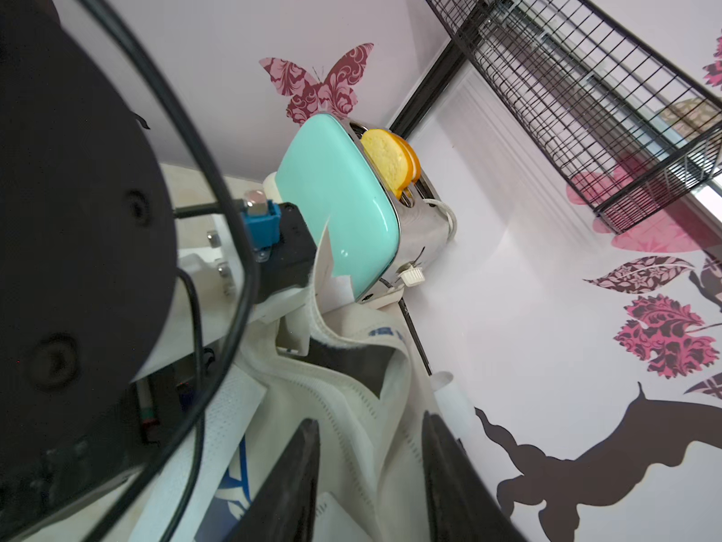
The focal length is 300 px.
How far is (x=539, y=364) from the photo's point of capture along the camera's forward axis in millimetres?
441

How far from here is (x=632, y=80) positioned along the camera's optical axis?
0.343 metres

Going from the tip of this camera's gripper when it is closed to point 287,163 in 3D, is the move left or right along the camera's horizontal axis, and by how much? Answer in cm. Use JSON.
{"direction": "left", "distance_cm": 12.1}

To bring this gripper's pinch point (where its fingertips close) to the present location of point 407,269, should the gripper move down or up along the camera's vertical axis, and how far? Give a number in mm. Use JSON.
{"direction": "up", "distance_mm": 50}

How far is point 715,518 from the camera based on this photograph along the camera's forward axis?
31.3cm

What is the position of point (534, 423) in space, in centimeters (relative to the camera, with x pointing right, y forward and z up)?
(25.5, 44.5, -20.8)

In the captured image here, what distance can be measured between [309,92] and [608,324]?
536 millimetres

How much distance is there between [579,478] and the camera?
1.323 ft

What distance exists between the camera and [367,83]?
514 millimetres

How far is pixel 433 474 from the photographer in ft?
0.270

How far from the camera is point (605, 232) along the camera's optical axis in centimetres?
38.0

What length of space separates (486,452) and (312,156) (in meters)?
0.517

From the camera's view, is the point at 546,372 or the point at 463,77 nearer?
the point at 546,372

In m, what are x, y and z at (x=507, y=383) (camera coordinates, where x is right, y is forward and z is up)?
(0.231, 0.475, -0.164)

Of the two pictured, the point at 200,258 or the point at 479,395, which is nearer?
the point at 200,258

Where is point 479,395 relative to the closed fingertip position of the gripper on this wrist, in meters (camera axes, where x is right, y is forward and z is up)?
(0.197, 0.413, -0.147)

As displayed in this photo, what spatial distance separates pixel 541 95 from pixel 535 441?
47.0 cm

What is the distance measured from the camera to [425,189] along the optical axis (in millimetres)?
469

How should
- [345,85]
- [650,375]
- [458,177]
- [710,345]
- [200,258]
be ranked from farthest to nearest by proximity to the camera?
[458,177] > [345,85] > [650,375] > [710,345] > [200,258]

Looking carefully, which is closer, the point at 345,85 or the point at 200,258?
the point at 200,258

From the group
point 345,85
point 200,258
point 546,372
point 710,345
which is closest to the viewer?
point 200,258

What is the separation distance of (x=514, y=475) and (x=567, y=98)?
51.4cm

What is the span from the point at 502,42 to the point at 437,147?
17.8 cm

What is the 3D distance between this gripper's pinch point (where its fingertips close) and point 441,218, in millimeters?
393

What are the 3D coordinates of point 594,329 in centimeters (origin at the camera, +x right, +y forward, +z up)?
(30.6, 38.9, -7.1)

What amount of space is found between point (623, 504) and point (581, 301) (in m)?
0.231

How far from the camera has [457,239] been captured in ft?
1.787
